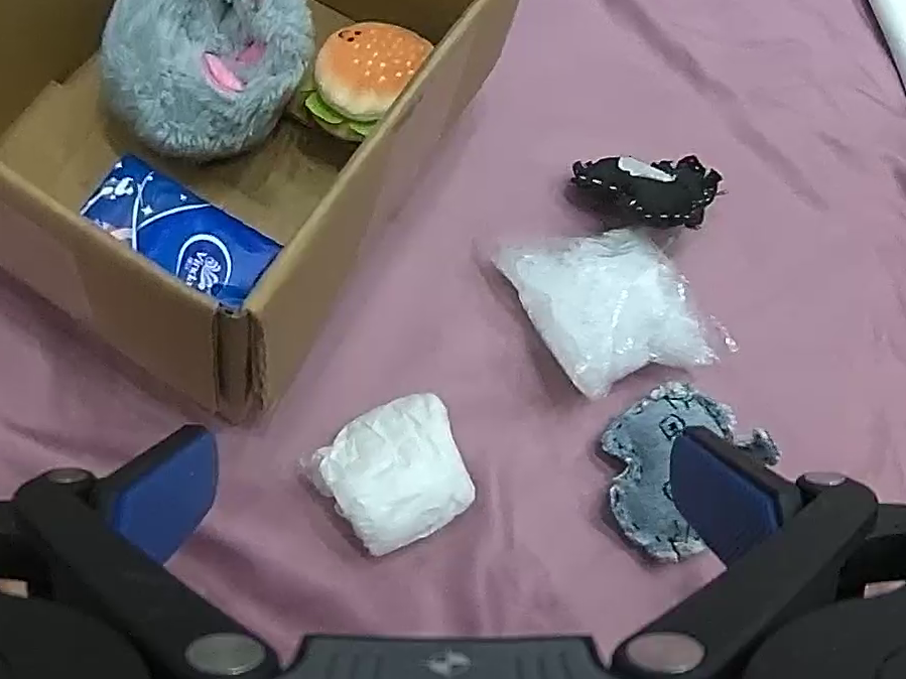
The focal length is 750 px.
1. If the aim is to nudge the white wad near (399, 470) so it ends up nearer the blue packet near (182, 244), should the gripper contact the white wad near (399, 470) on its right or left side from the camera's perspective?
Right.
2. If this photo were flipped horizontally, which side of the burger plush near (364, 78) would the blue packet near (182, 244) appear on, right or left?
Right.
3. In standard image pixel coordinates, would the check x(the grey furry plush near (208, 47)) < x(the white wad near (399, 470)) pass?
Yes.
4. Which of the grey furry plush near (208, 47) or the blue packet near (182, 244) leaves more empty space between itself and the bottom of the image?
The grey furry plush.
